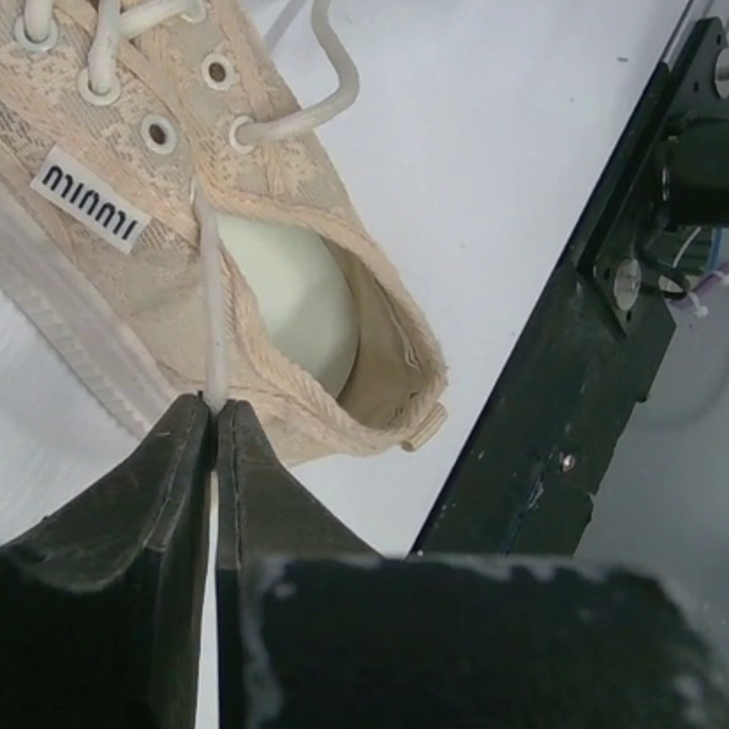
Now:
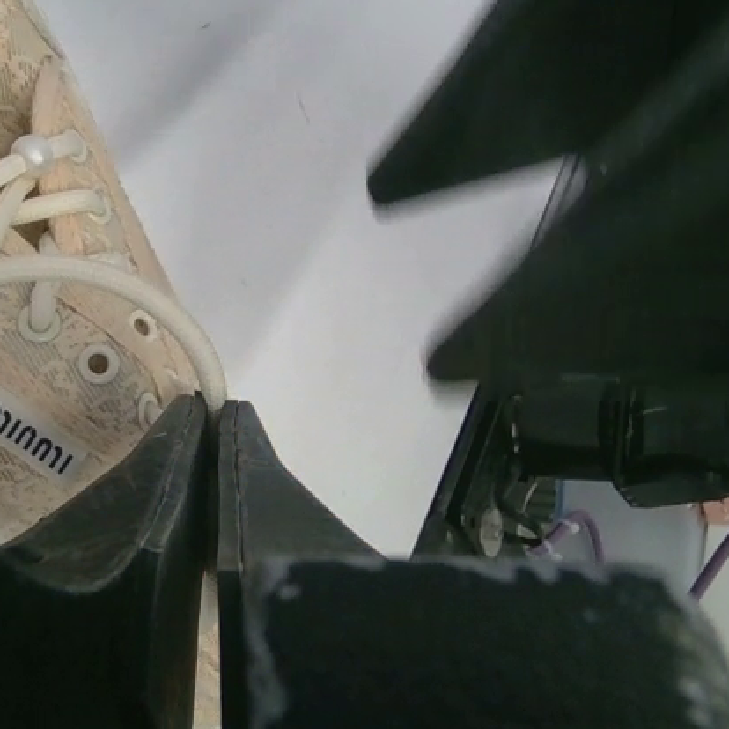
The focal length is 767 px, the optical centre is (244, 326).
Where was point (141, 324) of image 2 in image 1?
[217, 69]
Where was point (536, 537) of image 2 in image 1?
[680, 290]
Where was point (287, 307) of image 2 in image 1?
[405, 41]
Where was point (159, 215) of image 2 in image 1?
out of view
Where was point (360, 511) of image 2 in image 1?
[484, 261]
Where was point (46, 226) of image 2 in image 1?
out of view
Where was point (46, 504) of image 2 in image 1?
[128, 257]
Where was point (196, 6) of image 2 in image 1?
out of view
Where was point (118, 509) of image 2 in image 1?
on the gripper
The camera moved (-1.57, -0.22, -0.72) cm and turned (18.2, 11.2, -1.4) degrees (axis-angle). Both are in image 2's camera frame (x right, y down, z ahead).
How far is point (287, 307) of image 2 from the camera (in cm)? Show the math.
In image 1: (405, 41)
Lens distortion: small
Without the rotation = (405, 41) rotated by (-18.2, -11.2, 1.4) degrees = (250, 302)
Disparity in x = 250 − 287 = -37 px
Pixels from centre = 250 − 244 = 6 px
Depth = (focal length × move right − pixels from centre × move ahead) / disparity = (767 × (-1.57) − 6 × (-0.72)) / (-37) = (-1204.19 − (-4.32)) / (-37) = -1199.87 / (-37) = 32.4 cm
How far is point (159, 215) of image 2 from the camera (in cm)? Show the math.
In image 1: out of view, so can't triangulate
Estimated depth ≈ 27.6 cm
